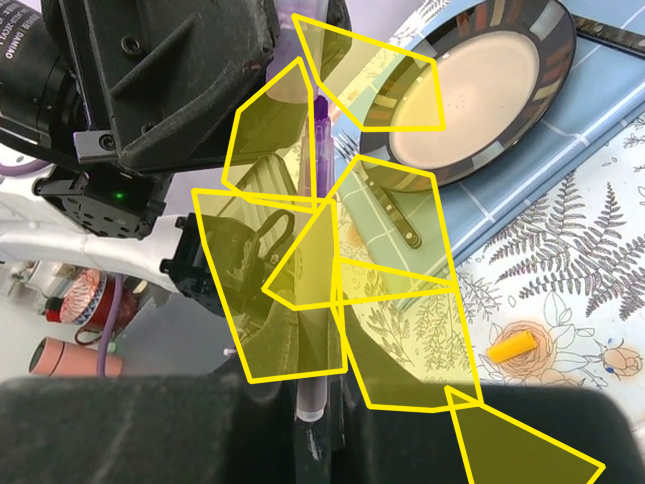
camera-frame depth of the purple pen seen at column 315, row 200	11.0 centimetres.
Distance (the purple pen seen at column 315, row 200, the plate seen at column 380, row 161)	35.7 centimetres.
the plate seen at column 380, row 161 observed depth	45.4 centimetres.
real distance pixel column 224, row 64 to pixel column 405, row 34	54.9 centimetres.
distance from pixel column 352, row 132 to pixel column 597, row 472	52.7 centimetres.
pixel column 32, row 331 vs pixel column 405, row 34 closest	Pixel column 405, row 34.
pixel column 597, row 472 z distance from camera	3.0 centimetres.
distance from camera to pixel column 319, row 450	37.1 centimetres.
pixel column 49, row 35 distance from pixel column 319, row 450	35.2 centimetres.
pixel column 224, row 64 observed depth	10.1 centimetres.
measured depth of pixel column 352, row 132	53.5 centimetres.
